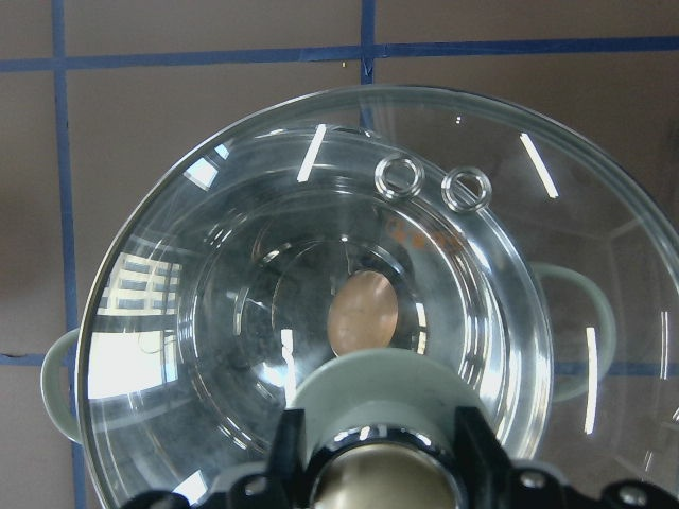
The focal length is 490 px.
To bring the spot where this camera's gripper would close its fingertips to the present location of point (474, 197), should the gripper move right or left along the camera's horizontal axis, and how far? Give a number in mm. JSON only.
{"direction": "right", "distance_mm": 52}

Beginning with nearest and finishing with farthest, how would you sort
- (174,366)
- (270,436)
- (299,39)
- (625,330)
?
(174,366) < (270,436) < (625,330) < (299,39)

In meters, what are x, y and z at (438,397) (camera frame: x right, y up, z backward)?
(0.030, -0.047, -0.156)

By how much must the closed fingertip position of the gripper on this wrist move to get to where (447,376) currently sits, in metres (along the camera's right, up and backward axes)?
(0.022, 0.019, -0.002)

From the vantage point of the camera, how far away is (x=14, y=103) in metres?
0.391

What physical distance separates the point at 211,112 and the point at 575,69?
27.3 cm

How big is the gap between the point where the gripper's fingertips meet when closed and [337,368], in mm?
25

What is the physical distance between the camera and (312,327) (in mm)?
299

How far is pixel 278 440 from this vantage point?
13.4cm

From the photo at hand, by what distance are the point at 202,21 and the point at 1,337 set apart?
30.6cm

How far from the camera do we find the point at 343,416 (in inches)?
5.94

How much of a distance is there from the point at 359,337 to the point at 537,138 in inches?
6.26

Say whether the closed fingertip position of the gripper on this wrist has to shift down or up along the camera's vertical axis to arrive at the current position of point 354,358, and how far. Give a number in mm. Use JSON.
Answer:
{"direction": "up", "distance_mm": 24}

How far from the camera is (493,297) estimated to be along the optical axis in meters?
0.270

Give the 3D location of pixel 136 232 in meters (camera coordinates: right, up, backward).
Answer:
(-0.088, 0.008, -0.206)

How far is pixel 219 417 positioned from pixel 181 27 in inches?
11.58

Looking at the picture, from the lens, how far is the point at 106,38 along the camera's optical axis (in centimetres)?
38.2

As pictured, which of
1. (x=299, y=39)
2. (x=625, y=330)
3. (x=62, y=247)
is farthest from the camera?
(x=62, y=247)

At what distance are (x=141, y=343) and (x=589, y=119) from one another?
333mm

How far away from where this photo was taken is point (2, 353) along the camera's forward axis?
1.334ft

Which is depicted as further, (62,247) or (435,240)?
(62,247)

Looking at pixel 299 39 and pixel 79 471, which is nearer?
pixel 299 39

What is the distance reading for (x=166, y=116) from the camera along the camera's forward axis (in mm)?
382

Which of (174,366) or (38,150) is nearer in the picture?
(174,366)

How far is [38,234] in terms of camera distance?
0.397 metres

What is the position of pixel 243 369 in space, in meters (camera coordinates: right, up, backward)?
(-0.055, -0.064, -0.263)

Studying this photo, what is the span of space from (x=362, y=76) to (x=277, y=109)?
19.3 cm
